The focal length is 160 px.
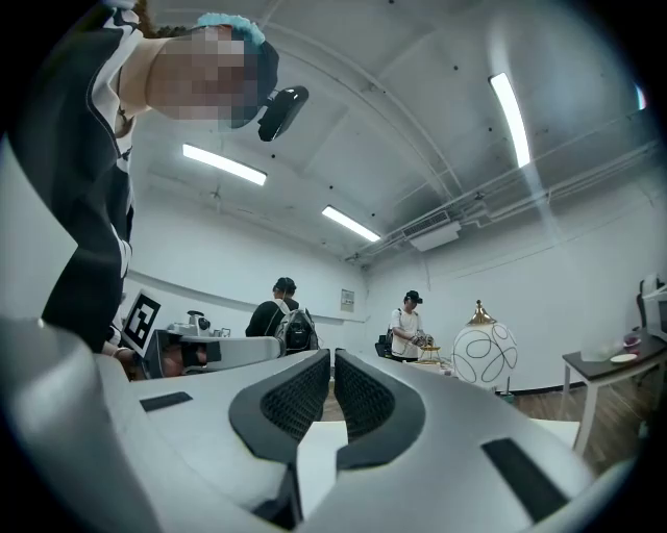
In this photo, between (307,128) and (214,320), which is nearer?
(307,128)

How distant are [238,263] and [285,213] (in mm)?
1397

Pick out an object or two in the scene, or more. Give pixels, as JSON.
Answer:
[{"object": "globe shade", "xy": [485, 355]}]

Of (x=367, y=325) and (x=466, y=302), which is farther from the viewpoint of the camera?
(x=367, y=325)

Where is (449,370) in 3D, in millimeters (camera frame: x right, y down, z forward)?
(1102, 940, 1148)

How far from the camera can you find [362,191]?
2637 mm

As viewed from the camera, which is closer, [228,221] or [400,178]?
[400,178]

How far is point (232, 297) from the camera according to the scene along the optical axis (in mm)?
2563

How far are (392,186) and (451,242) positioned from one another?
5.537 feet

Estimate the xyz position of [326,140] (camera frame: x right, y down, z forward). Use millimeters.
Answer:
(-90, -1789, 1785)

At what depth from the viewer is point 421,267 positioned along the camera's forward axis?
3317 millimetres

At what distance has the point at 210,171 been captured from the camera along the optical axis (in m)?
2.05

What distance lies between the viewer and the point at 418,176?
7.368ft

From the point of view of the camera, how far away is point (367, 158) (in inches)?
82.26

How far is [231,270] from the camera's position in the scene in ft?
8.68

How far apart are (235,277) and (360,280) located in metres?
3.20

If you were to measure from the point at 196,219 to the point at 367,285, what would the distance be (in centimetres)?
443.6

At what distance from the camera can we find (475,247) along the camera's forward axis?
94.93 inches
